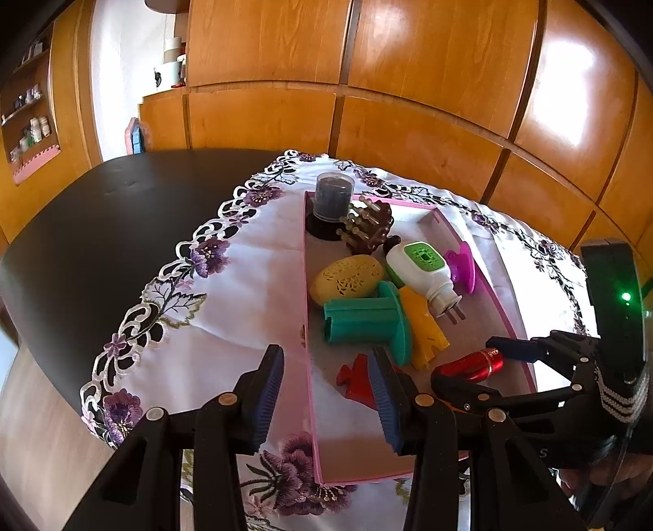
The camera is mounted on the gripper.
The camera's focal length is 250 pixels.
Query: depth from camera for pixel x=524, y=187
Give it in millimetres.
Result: About 433 mm.
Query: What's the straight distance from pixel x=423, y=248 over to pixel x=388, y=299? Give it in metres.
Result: About 0.072 m.
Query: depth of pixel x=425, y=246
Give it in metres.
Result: About 0.227 m.
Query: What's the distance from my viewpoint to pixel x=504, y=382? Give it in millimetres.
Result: About 175 mm.
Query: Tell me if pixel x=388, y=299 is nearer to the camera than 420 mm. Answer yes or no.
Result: Yes.
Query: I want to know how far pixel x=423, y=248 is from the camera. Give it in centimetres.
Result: About 22.3 cm.
